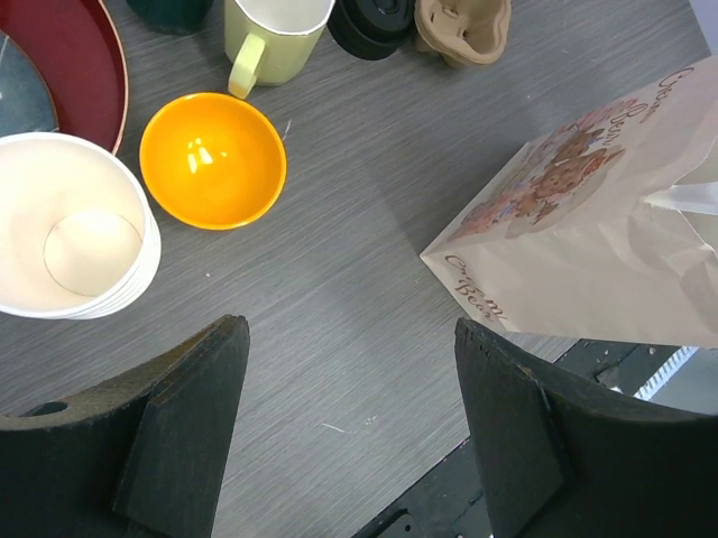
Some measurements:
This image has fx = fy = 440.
(1) What's the distance between the surface at (x=465, y=426) and the surface at (x=281, y=251)? Round it.
Solution: Somewhere around 0.27 m.
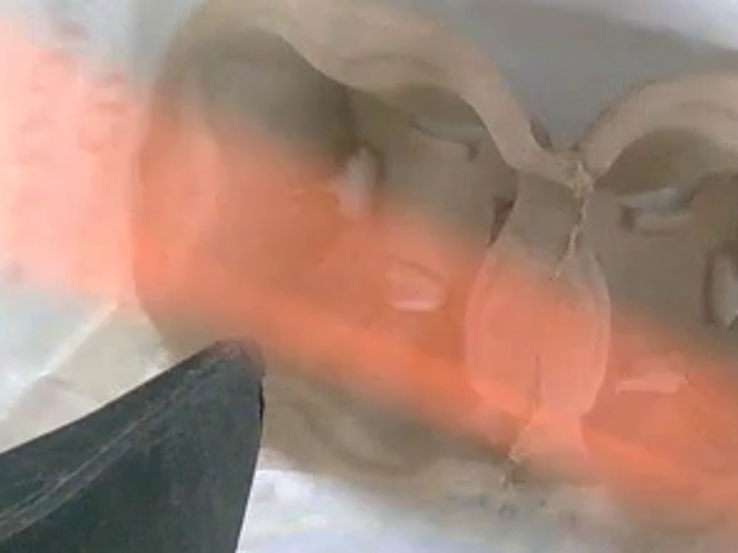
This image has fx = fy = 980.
(2) What's the distance between the surface at (x=236, y=426) and the surface at (x=261, y=243)? Round it.
Solution: Somewhere around 0.12 m.
